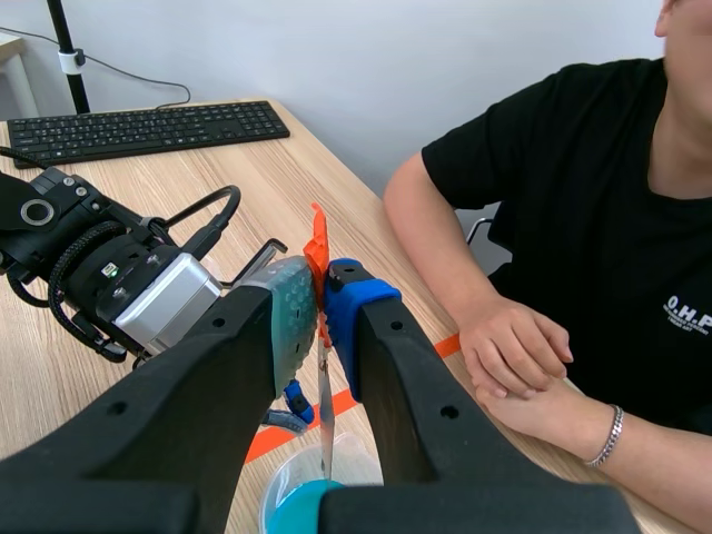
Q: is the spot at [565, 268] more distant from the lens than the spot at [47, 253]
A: Yes.
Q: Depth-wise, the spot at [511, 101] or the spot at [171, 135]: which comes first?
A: spot at [511, 101]
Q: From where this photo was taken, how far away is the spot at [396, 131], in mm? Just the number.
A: 900
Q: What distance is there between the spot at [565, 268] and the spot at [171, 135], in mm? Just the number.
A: 633
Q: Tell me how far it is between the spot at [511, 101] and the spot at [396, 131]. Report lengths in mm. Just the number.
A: 357
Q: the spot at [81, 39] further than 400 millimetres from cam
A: Yes.
